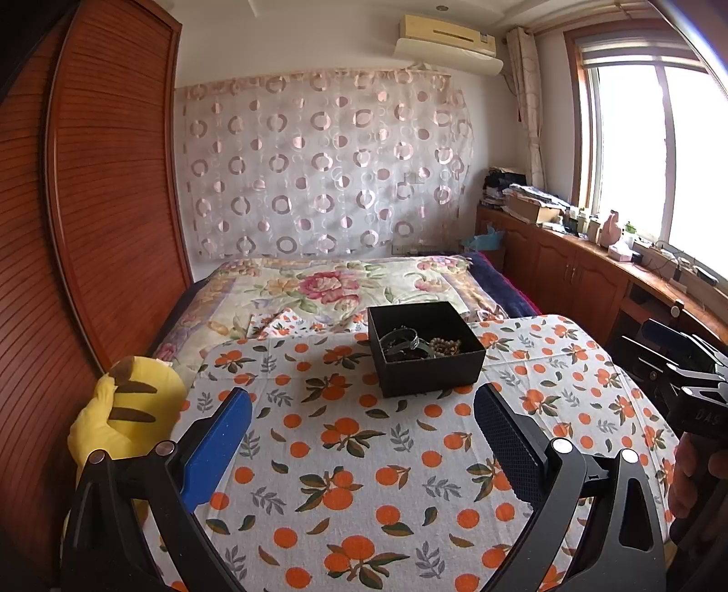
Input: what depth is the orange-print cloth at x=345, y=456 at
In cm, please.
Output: 25.7 centimetres
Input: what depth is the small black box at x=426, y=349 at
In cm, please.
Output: 36.4 centimetres
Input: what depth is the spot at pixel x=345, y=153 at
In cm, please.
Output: 183.8 centimetres
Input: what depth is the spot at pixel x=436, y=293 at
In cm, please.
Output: 115.5 centimetres
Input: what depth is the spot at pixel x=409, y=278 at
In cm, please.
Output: 128.8 centimetres
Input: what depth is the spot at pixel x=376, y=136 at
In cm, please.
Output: 179.7 centimetres
